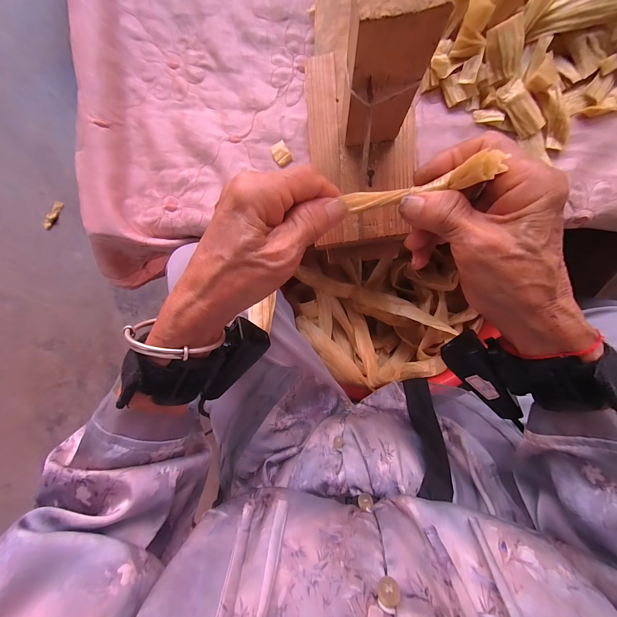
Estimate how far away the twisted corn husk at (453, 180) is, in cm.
16.2
